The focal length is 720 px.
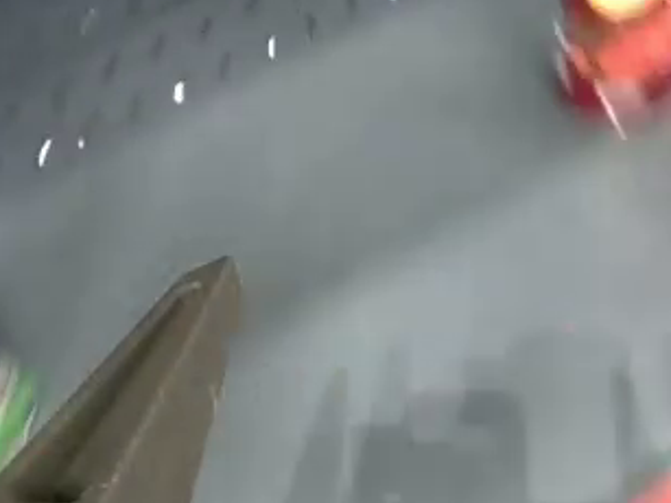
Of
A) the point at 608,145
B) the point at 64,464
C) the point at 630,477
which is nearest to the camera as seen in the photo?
the point at 64,464

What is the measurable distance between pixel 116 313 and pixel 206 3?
16.4 centimetres

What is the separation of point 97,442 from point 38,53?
0.328m

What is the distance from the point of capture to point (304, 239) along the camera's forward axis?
33.5 centimetres

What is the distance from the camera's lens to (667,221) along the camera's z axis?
28.8 centimetres

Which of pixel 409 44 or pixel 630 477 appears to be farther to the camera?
pixel 409 44

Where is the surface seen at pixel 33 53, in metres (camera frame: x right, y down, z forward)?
(-0.138, -0.091, 0.375)

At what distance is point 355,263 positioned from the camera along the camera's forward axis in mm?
319

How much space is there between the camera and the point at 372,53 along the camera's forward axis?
40.3 cm

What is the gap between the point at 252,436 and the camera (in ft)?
0.929

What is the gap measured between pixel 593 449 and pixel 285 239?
6.63 inches

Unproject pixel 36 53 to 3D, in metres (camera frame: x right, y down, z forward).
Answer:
(-0.137, -0.091, 0.376)

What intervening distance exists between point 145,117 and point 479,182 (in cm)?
18.8

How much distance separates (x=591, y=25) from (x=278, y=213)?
0.165 meters

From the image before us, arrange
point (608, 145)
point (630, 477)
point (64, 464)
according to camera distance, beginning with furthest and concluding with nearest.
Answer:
point (608, 145) > point (630, 477) > point (64, 464)

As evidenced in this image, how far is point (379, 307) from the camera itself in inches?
11.91

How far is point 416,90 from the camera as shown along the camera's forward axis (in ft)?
1.234

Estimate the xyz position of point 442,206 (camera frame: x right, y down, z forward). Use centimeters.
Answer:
(5.0, -2.0, 32.6)

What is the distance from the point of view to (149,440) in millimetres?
93

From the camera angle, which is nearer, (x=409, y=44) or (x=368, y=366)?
(x=368, y=366)

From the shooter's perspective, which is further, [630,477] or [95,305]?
[95,305]

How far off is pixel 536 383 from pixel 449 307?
0.051m

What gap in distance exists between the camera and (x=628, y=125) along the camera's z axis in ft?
1.070
